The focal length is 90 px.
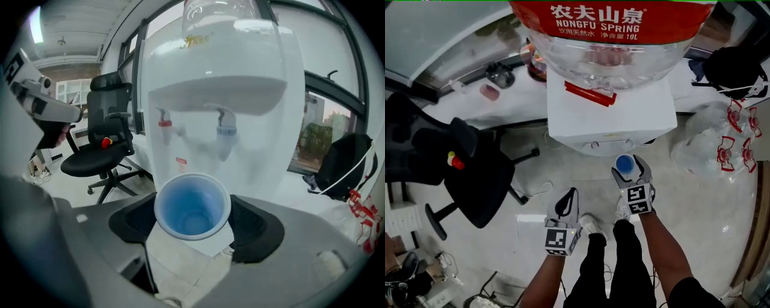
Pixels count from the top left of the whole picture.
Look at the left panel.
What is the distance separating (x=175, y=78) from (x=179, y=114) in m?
0.071

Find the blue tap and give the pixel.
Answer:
(225,136)

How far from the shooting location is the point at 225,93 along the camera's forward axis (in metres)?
0.115

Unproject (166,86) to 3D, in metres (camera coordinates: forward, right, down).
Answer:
(0.137, -0.045, -0.115)

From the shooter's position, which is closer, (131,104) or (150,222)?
(150,222)

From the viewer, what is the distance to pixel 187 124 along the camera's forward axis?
18.0cm

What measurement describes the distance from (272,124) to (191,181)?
12.8 centimetres

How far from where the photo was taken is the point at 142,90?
1.112 m

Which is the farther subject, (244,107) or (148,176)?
(148,176)

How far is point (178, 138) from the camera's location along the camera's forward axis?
0.666 feet

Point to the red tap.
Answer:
(164, 129)

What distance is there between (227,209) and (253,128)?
11.3 cm

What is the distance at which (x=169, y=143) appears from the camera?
0.730 feet

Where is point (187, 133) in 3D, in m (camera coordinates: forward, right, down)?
(0.187, -0.011, -0.037)

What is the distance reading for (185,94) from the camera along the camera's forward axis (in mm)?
150

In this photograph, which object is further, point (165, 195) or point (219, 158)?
point (219, 158)

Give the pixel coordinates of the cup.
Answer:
(192, 207)

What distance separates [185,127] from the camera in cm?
18.5

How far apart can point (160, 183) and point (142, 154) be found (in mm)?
762

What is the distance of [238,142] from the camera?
13.6cm
